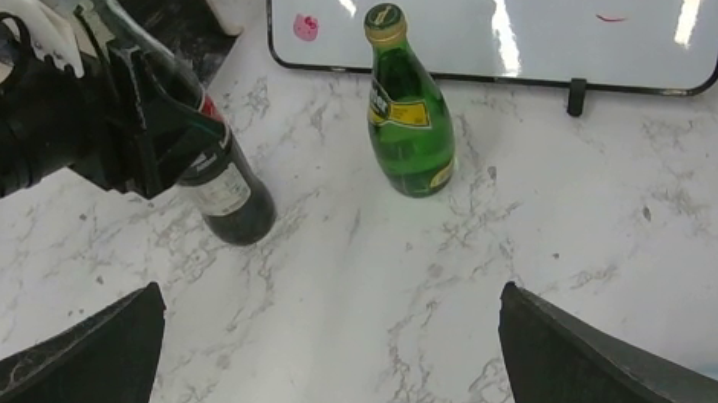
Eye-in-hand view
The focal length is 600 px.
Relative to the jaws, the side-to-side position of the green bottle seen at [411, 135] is 0.062 meters right.
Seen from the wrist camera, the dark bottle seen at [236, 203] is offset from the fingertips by 0.081 meters left.
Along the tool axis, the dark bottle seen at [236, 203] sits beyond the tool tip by 0.259 meters.
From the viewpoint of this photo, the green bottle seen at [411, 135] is 0.459 meters away.
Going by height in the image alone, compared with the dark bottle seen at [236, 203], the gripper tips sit lower.
